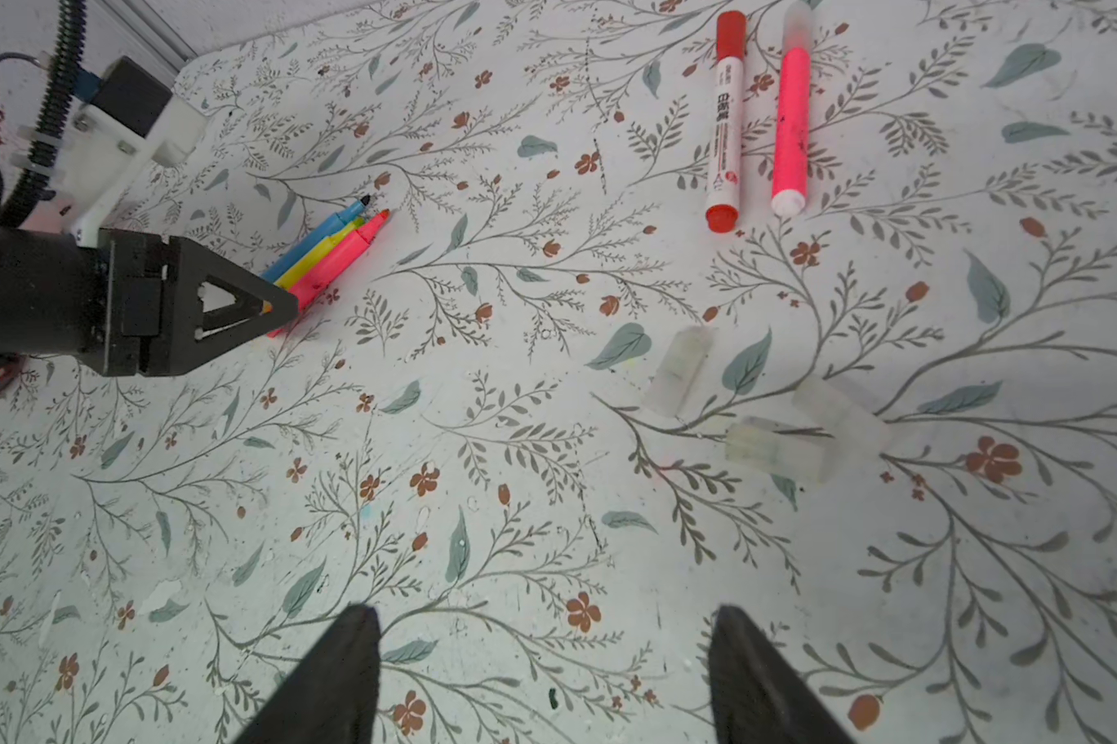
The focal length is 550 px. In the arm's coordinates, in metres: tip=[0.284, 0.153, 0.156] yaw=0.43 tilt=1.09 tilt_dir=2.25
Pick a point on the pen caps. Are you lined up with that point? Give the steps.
Pen caps: pixel (776, 449)
Going straight down, the gripper lands at: (698, 667)
Error right in the image ≈ 0.044 m
Error up in the image ≈ 0.069 m
Image right, in the arm's axes = (cos(yaw), sin(yaw)) = (cos(0.43), sin(0.43)) = (0.909, 0.417)
Image up, in the arm's axes = (-sin(yaw), cos(yaw)) = (-0.417, 0.909)
Move = error right × image right + error up × image up = 0.044 × (0.909, 0.417) + 0.069 × (-0.417, 0.909) = (0.011, 0.081) m
Target = tip + move = (0.284, 0.153) + (0.011, 0.081) = (0.295, 0.234) m
Length of the move = √(0.011² + 0.081²) = 0.082 m
Lined up (within 0.02 m)? 0.082 ≥ 0.02, so no
